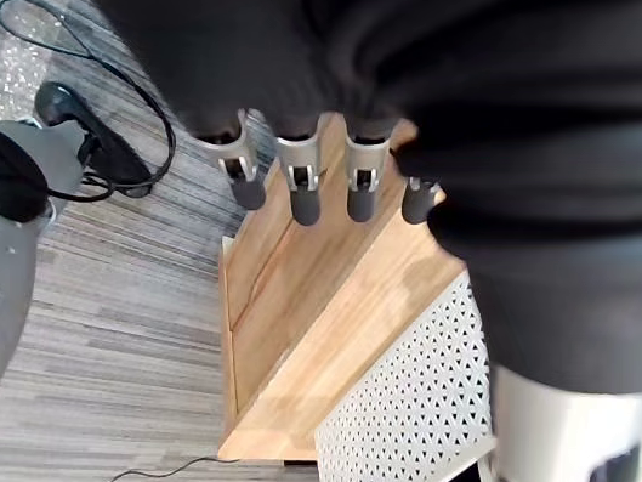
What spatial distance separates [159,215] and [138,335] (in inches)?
14.71

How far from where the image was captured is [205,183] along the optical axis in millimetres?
767

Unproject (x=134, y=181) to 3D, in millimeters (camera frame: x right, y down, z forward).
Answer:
(-348, -109, 724)

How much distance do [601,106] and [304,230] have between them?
0.436 metres

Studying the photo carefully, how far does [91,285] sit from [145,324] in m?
0.161

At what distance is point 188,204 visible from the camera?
786 mm

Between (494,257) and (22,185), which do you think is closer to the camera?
(494,257)

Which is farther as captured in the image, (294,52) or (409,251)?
(409,251)

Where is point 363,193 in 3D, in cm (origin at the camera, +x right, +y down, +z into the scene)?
(1.9, -2.1, 16.5)

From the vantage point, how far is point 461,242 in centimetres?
6.7

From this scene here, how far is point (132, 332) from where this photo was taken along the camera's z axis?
958 mm

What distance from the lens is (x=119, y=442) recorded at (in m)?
1.279

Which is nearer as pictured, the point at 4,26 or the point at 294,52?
the point at 294,52

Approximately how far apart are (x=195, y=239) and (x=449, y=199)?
0.821 m

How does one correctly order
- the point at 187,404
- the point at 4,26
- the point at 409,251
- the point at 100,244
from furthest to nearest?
the point at 187,404, the point at 100,244, the point at 4,26, the point at 409,251

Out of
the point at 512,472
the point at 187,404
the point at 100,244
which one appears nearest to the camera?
the point at 512,472

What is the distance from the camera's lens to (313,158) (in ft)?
0.489

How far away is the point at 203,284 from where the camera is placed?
910 mm

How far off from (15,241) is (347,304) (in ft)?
0.903

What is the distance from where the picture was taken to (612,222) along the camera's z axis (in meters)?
0.050

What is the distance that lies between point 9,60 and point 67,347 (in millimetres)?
666

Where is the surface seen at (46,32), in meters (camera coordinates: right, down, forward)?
(-0.399, -0.303, 0.584)

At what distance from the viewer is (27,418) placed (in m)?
1.099
